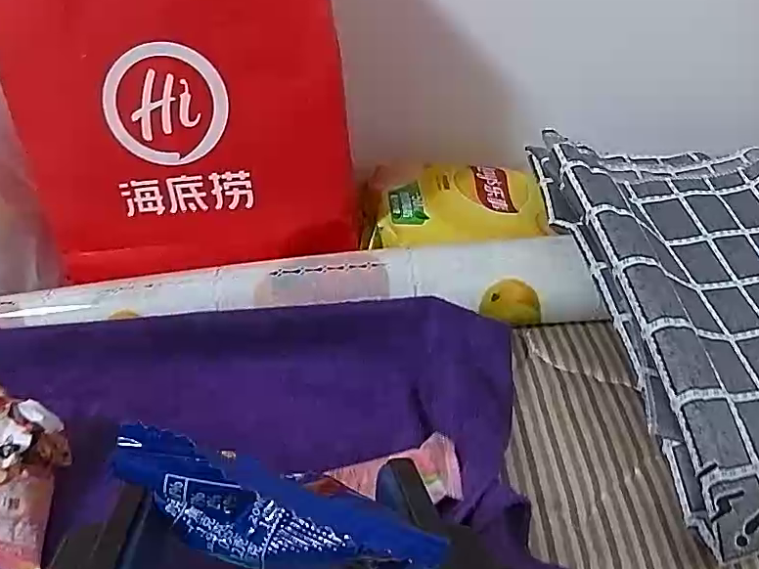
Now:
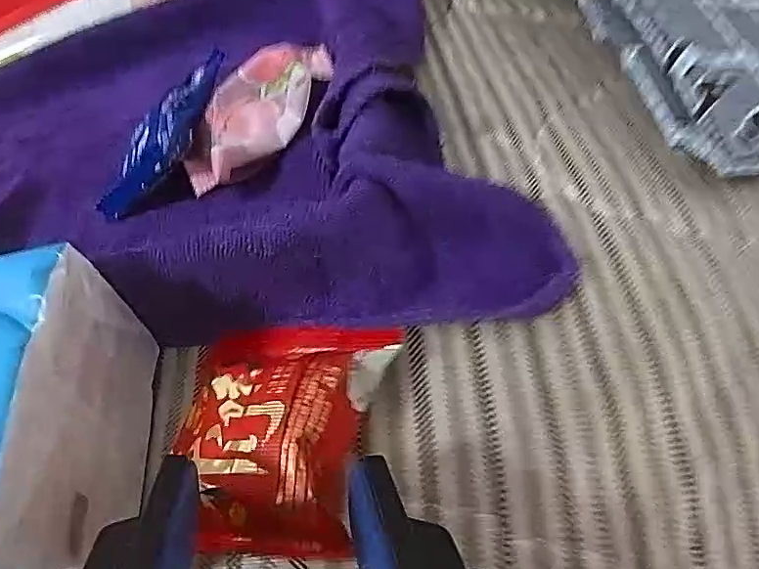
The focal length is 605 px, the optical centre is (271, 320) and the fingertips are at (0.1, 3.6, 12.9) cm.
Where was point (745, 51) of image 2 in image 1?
[756, 460]
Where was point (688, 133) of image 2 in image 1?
[700, 521]
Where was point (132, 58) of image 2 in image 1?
[248, 349]
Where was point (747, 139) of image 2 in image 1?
[741, 542]
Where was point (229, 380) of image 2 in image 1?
out of view
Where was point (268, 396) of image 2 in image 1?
out of view
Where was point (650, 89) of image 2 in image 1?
[680, 480]
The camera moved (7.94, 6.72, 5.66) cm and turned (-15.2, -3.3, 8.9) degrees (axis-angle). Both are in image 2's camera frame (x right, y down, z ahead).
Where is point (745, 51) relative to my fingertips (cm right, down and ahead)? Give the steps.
Same point in image 1: (756, 460)
Lens distortion: too large to triangulate
Depth ~ 14.6 cm
Right of the camera ~ 16.6 cm
Down from the camera ~ -9.4 cm
Offset = (right, down, depth) - fingertips = (16.6, -9.4, 14.6) - (0.1, 3.6, 12.9) = (16.5, -13.0, 1.7) cm
Is that point where the fingertips would close? no
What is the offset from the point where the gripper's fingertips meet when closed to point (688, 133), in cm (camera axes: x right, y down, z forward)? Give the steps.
Same point in image 1: (700, 521)
Lens distortion: too large to triangulate
Depth ~ 16.2 cm
Right of the camera ~ 14.1 cm
Down from the camera ~ -6.4 cm
Offset = (right, down, depth) - fingertips = (14.1, -6.4, 16.2) - (0.1, 3.6, 12.9) = (14.0, -10.0, 3.3) cm
Is that point where the fingertips would close? no
